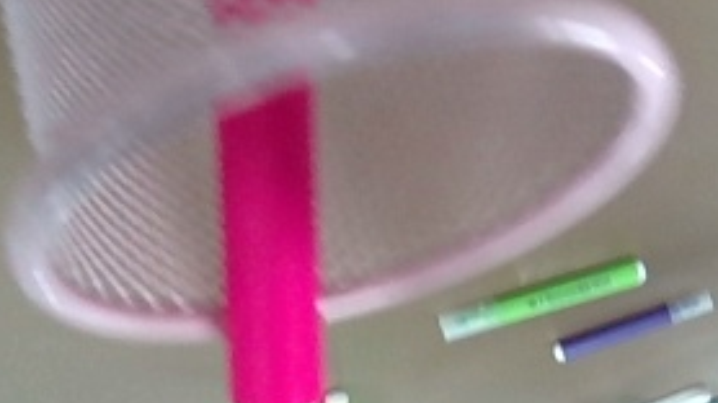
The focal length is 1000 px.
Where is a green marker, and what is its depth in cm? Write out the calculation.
Position in the image: (574, 288)
Edge pixels: (443, 326), (644, 269)
Size in pixels = √((644 - 443)² + (326 - 269)²) = 209 px
Physical size ≈ 12.9 cm
Distance = focal length · physical size / size in pixels = 1000 · 12.9 / 209 = 61.7 cm
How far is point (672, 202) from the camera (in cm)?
53.6
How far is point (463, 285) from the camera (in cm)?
55.7
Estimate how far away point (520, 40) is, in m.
0.10
